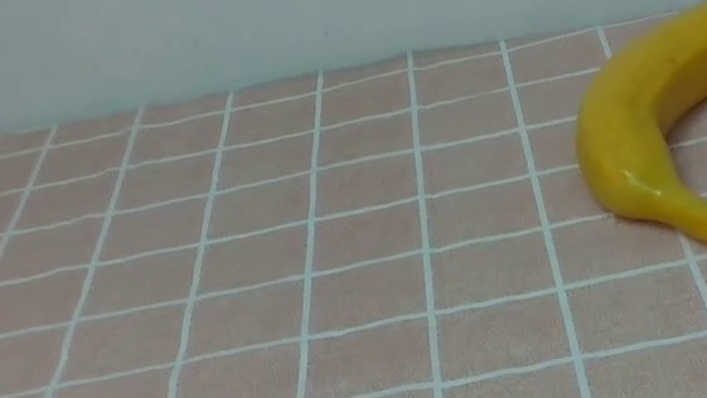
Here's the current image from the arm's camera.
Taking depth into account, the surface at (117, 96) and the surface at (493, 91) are 20.0 centimeters apart.
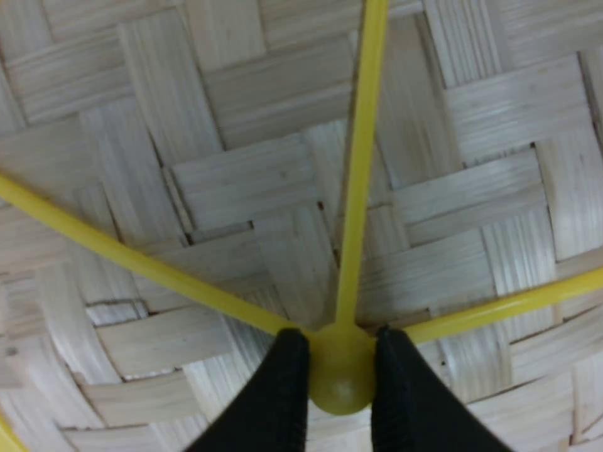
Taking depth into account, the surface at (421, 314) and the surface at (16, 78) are 9.5 centimeters apart.
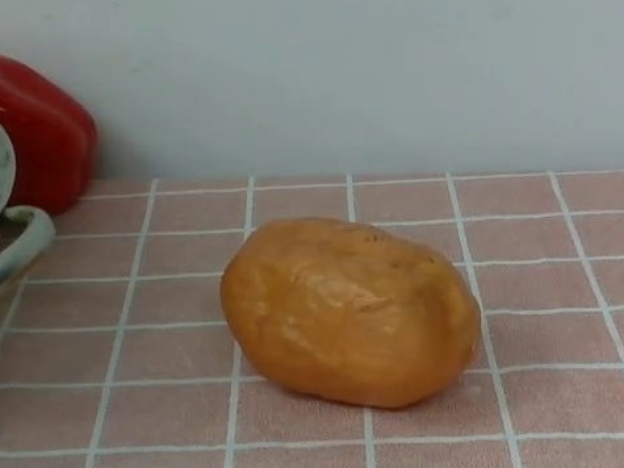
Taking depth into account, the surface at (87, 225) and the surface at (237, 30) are 11.3 centimeters apart.
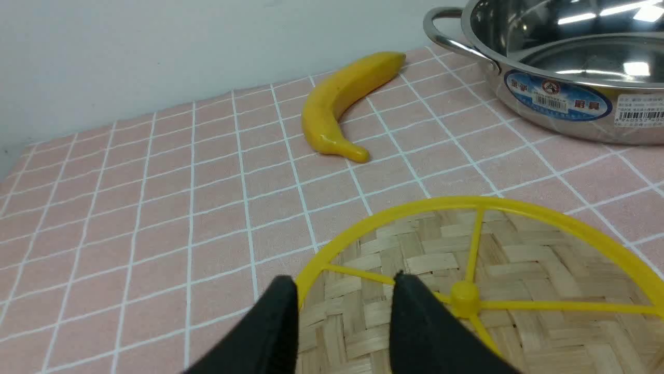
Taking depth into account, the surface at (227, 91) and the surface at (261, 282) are 31.4 centimeters apart.
